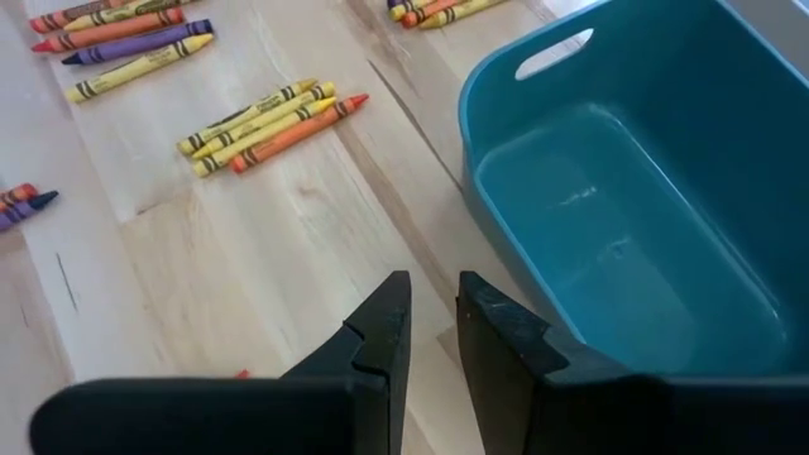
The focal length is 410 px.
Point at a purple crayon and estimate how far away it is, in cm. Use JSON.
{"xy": [135, 44], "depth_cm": 25.7}
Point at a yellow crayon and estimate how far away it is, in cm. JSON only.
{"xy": [321, 92], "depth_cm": 25.1}
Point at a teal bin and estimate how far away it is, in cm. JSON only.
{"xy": [636, 181], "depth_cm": 24.1}
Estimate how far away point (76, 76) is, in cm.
25.4
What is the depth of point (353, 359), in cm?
6.2
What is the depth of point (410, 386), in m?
0.209
